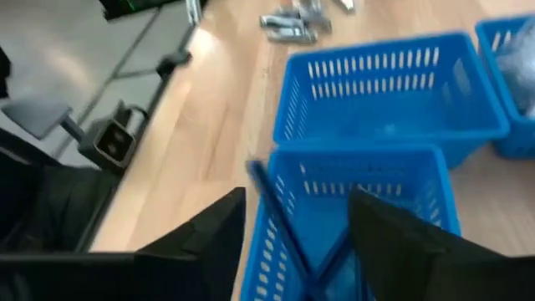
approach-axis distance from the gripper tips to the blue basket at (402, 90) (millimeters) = 176
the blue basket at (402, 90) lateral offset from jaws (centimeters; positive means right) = +12
